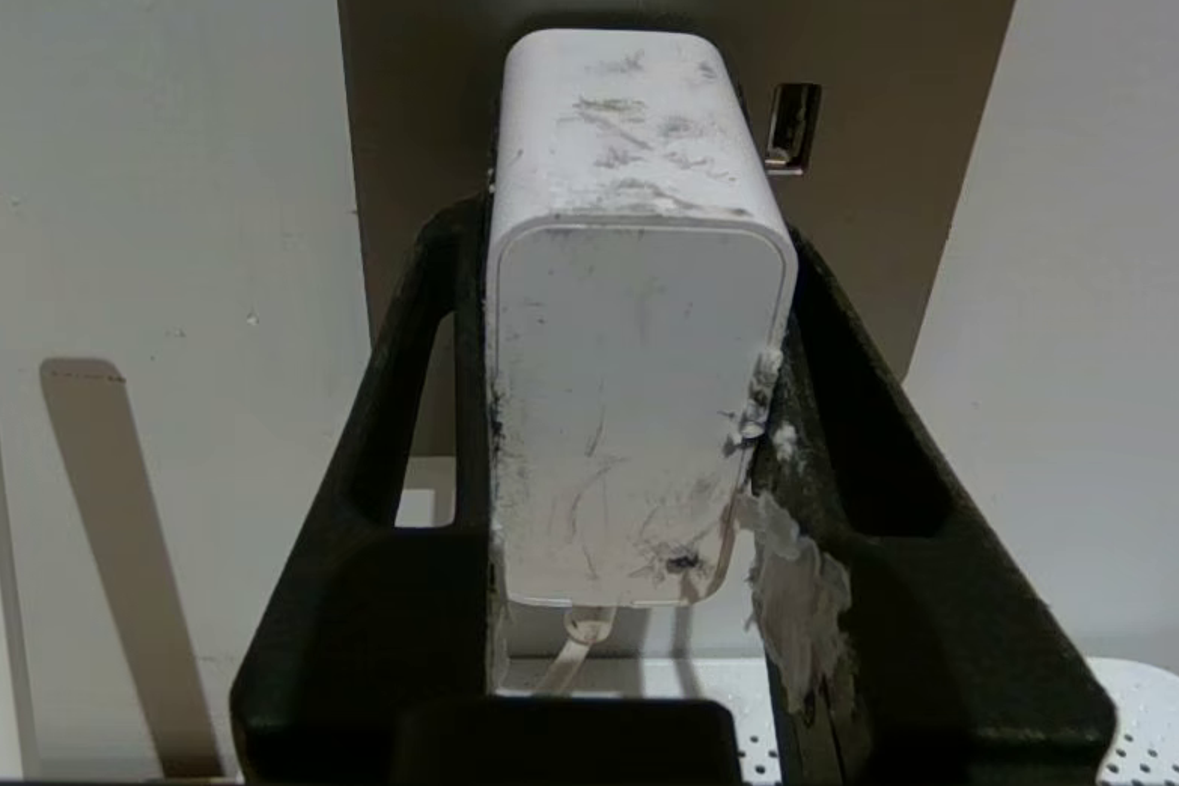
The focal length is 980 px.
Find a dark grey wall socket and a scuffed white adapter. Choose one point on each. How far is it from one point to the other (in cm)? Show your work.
Dark grey wall socket: at (916, 70), depth ~ 13.5 cm
Scuffed white adapter: at (637, 325), depth ~ 10.1 cm
Gap across the image ~ 5.4 cm
Depth gap = 13.5 - 10.1 = 3.4 cm
Total distance = sqrt(gap across the image**2 + depth gap**2) = sqrt(5.4**2 + 3.4**2) = 6.4 cm
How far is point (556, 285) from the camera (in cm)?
9.8
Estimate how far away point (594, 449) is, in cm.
11.0
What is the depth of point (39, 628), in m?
0.20
